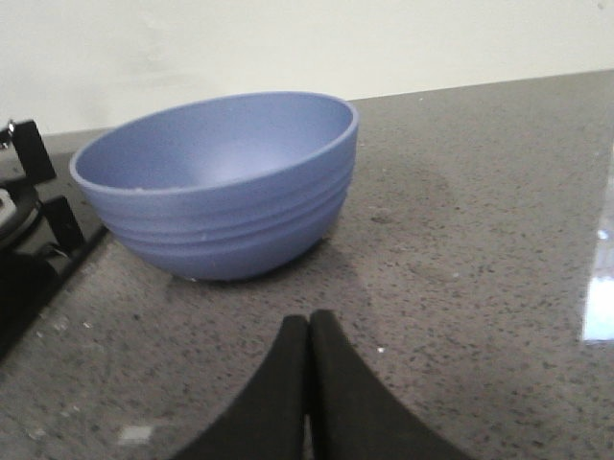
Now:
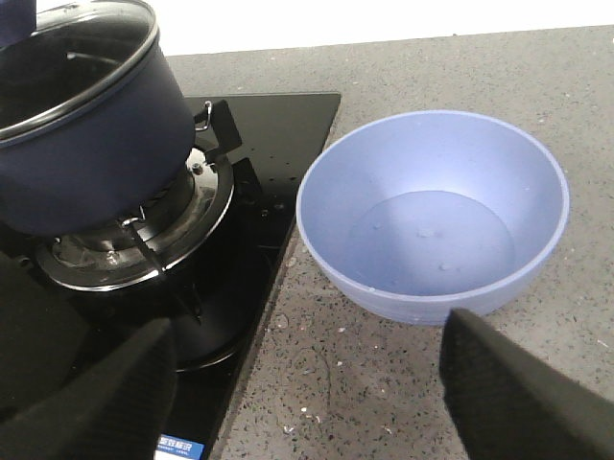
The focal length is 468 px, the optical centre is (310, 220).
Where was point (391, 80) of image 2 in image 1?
hidden
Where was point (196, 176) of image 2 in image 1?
out of view
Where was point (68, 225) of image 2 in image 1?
out of view
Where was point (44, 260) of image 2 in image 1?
out of view
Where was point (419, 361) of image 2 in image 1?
[228, 327]
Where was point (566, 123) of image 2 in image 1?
[383, 143]
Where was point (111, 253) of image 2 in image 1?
out of view
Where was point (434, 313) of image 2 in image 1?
[220, 219]
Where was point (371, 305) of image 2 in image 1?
[150, 231]
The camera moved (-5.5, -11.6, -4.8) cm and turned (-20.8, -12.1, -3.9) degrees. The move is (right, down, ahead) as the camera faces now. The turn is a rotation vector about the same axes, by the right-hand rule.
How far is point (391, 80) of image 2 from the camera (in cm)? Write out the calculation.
In image 1: hidden, so can't triangulate
Estimated depth ≈ 47.5 cm
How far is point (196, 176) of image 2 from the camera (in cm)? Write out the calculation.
In image 1: out of view, so can't triangulate
Estimated depth ≈ 41.6 cm
